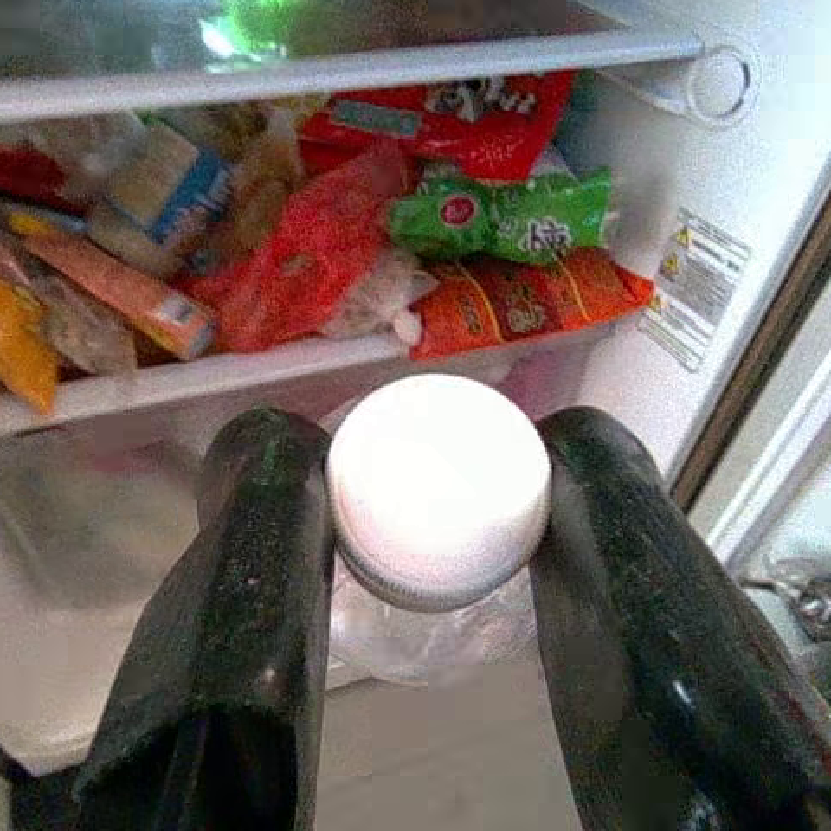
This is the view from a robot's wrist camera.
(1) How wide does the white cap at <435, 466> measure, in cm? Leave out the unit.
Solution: 2.7
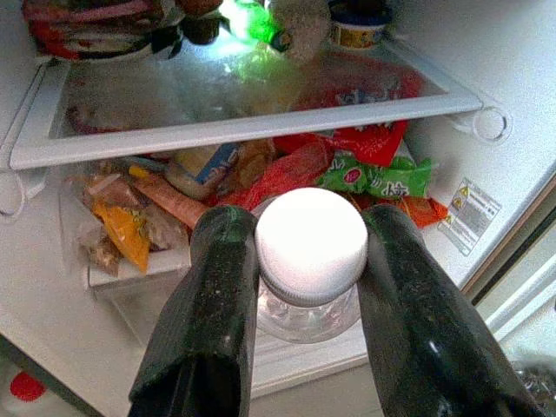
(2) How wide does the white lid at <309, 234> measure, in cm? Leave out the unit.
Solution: 2.7
